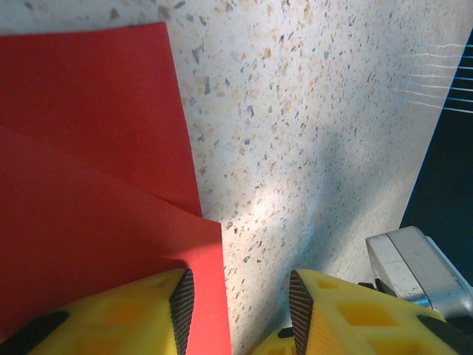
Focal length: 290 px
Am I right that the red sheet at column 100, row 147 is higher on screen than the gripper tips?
yes
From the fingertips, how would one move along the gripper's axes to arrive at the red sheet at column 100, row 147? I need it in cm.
left by 3.0, then up by 5.1, then back by 1.1
